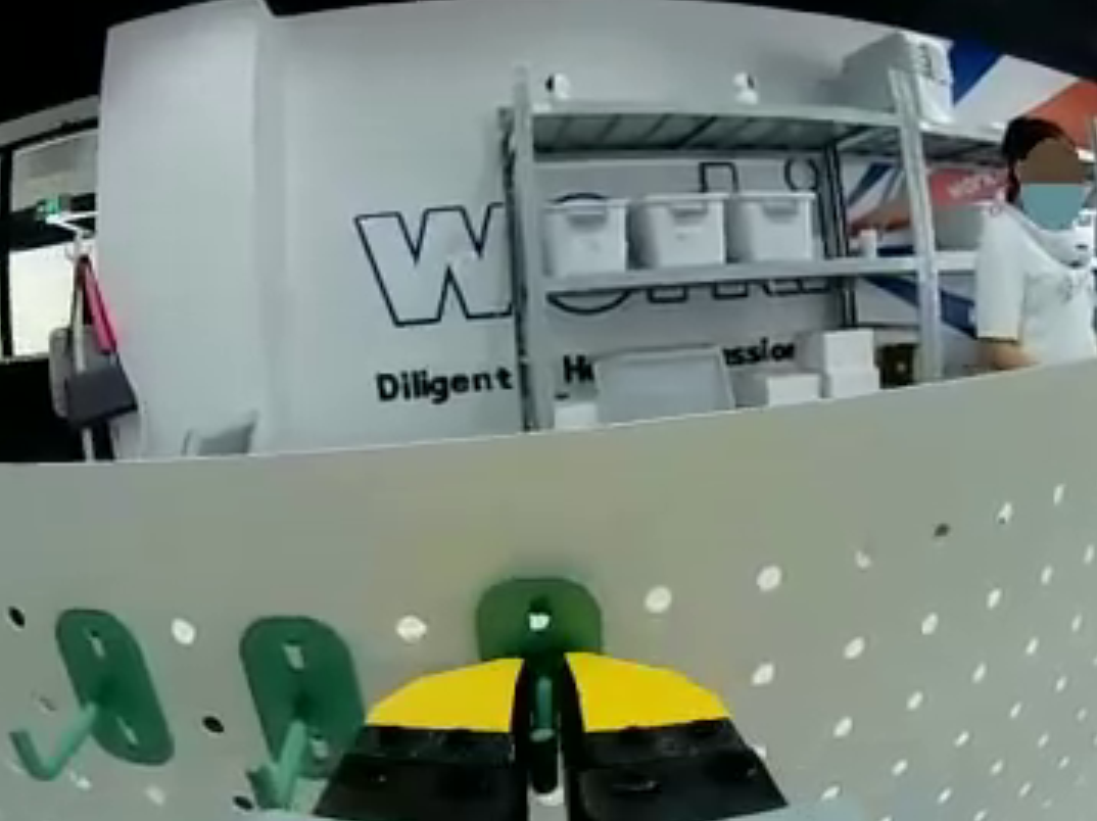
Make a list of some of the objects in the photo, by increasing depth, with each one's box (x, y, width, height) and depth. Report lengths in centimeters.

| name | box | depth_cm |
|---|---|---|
| white storage bin | [542, 199, 86, 77] | 201.4 |
| white cardboard box | [837, 31, 116, 92] | 201.9 |
| white storage bin | [726, 193, 89, 70] | 202.7 |
| white storage bin | [631, 193, 95, 77] | 203.2 |
| white storage bin | [594, 346, 138, 80] | 207.3 |
| white storage bin | [821, 365, 58, 36] | 219.3 |
| white storage bin | [797, 328, 76, 46] | 221.2 |
| white storage bin | [732, 368, 92, 39] | 224.1 |
| white storage bin | [932, 202, 58, 49] | 240.8 |

